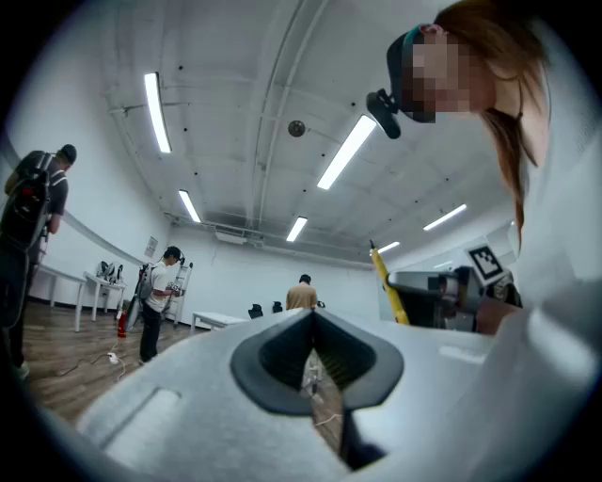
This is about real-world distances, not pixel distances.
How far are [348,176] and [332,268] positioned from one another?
10.365ft

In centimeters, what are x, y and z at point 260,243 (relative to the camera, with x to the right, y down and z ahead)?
(-126.0, 12.4, 382.3)

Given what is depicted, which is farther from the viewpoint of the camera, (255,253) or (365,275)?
(365,275)

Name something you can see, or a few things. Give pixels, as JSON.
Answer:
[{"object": "knife", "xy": [381, 267]}]

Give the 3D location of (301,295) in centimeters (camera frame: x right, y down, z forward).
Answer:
(-5.0, 70.3, 169.6)

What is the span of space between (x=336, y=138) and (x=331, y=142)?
0.422ft

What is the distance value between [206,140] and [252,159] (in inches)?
34.20

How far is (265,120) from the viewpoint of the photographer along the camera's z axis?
161.5 centimetres

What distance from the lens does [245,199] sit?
10.276 ft

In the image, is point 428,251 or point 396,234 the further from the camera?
point 396,234

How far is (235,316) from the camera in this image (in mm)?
3218

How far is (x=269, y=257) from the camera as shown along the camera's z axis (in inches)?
164.91

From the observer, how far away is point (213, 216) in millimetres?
3707

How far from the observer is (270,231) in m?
4.243

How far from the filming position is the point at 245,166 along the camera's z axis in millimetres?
2228

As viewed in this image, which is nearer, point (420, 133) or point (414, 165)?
point (420, 133)

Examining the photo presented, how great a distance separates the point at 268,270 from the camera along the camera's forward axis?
402.5cm

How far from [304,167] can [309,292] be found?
7.058 feet
